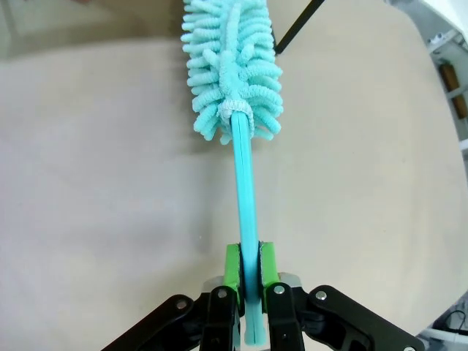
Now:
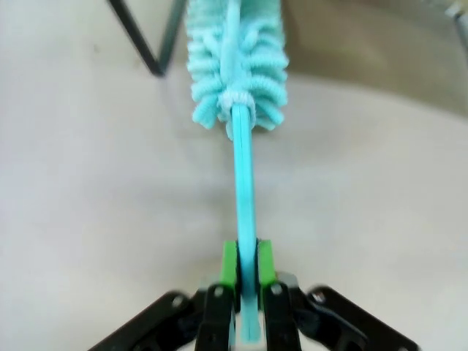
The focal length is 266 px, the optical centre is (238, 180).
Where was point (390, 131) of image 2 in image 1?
[117, 61]
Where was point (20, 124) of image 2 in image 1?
out of view
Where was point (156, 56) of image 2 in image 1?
out of view
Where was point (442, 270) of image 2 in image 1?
[217, 201]
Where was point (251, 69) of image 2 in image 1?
moved
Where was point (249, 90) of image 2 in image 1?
moved
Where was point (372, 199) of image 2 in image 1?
[92, 129]
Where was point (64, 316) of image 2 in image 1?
out of view
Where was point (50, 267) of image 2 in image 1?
out of view
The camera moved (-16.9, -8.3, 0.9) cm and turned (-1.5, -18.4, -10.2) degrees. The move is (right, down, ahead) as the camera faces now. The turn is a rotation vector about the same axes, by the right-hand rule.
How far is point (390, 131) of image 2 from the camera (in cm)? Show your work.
In image 1: (117, 61)
Lens distortion: too large to triangulate
Estimated depth ≈ 22.9 cm
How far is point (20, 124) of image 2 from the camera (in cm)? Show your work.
In image 1: out of view, so can't triangulate
Estimated depth ≈ 22.2 cm
